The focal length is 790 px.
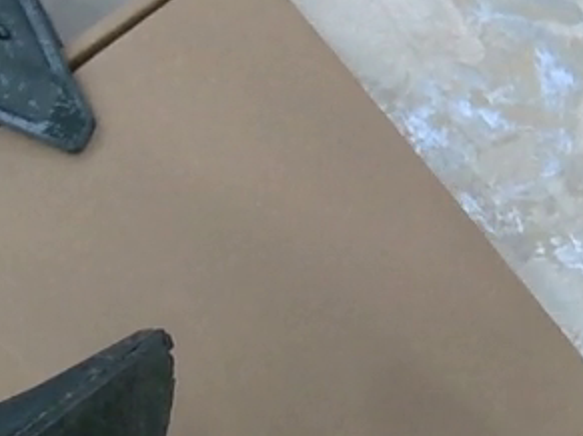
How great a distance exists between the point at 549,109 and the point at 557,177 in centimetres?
2.9

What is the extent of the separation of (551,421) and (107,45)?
0.179 m

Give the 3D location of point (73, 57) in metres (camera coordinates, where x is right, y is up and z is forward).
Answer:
(-0.064, 0.047, 0.245)

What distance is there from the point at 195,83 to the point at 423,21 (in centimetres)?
12.1

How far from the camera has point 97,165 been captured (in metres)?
0.243

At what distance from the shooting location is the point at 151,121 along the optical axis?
244 millimetres

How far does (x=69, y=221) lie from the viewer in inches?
9.48

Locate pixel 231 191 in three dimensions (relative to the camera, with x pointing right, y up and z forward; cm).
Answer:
(-1.7, 0.8, 24.3)

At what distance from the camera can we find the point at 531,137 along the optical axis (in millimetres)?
304

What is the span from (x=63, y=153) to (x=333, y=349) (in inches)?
3.88

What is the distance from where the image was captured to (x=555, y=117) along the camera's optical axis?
30.4cm

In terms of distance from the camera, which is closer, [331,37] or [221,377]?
[221,377]

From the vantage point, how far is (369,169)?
245 mm

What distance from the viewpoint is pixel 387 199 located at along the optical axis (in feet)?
0.801

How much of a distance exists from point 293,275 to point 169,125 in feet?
0.192

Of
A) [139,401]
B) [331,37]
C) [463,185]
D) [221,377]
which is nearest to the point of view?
[139,401]

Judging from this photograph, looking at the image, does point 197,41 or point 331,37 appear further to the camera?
point 331,37

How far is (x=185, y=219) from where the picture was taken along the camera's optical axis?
9.50 inches

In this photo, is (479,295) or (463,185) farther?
(463,185)

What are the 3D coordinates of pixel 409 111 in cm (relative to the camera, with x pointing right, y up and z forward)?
(4.8, 4.3, 31.5)

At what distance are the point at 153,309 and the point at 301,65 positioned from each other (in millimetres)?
87

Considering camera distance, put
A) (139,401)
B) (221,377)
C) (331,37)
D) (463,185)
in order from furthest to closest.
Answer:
(331,37) → (463,185) → (221,377) → (139,401)

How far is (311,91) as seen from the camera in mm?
247
